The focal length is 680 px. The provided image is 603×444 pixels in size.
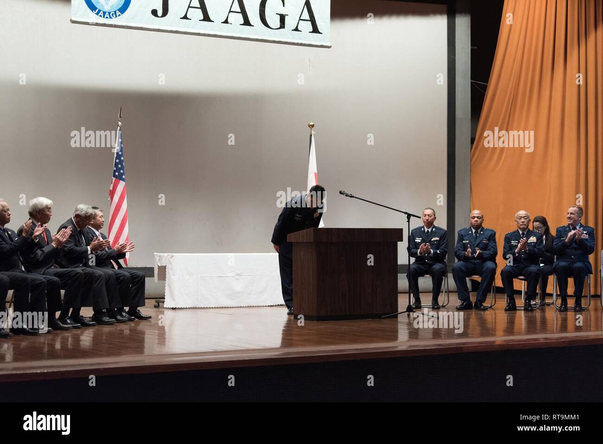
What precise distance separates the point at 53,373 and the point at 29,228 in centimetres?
189

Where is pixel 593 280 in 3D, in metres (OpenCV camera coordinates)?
(3.72, 0.75, 8.66)

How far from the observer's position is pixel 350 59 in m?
9.57

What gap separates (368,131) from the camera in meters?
9.60

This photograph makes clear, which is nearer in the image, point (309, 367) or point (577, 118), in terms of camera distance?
point (309, 367)

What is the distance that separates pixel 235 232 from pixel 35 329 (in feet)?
13.9

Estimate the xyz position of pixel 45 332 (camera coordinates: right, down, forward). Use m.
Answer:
(-1.95, 0.84, 5.18)

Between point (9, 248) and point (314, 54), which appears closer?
point (9, 248)

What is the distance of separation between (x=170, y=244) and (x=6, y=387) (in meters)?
5.62

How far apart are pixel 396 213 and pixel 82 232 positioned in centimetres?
505

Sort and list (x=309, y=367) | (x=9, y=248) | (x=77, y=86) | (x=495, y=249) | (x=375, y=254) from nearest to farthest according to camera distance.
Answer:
(x=309, y=367) < (x=9, y=248) < (x=375, y=254) < (x=495, y=249) < (x=77, y=86)

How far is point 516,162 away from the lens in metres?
9.41

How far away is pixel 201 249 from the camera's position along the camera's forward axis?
9.00m

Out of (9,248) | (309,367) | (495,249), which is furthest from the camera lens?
(495,249)

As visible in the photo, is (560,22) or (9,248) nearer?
(9,248)

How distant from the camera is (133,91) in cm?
879

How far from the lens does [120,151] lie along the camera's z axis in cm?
788

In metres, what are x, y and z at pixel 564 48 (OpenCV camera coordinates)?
(3.49, -2.30, 9.02)

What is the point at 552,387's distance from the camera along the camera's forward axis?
4.48 m

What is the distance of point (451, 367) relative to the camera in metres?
4.25

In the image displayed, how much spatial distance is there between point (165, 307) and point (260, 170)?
8.39 feet

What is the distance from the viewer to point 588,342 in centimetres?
452

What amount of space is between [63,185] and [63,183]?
29 millimetres
